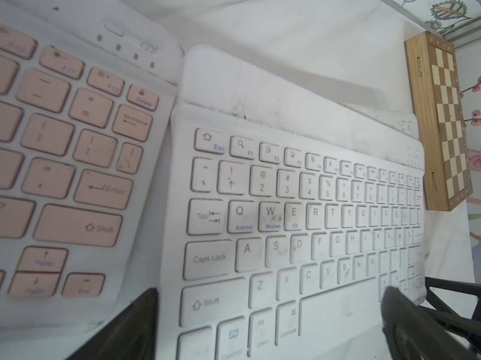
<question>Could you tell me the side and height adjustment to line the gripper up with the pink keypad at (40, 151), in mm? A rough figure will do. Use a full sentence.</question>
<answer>To line the gripper up with the pink keypad at (40, 151), it should move 100 millimetres left and 52 millimetres up.</answer>
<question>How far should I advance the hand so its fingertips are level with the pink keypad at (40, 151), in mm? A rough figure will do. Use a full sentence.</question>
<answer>The along-axis distance from the fingertips to the pink keypad at (40, 151) works out to 28 millimetres.</answer>
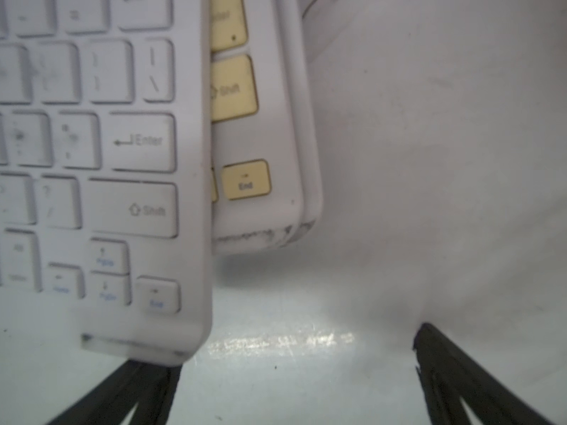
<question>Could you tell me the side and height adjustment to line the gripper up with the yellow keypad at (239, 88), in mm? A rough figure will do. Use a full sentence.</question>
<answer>To line the gripper up with the yellow keypad at (239, 88), it should move 17 millimetres left and 85 millimetres up.</answer>
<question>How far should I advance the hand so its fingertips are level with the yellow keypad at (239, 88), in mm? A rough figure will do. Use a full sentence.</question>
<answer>The along-axis distance from the fingertips to the yellow keypad at (239, 88) works out to 10 millimetres.</answer>
